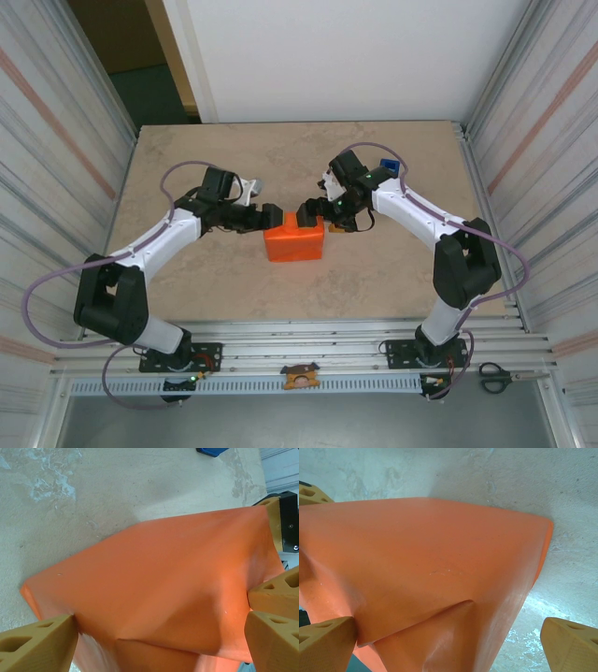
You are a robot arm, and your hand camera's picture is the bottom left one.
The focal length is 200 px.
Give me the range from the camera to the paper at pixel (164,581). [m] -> 0.096 metres
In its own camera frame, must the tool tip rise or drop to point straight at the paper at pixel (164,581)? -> Up
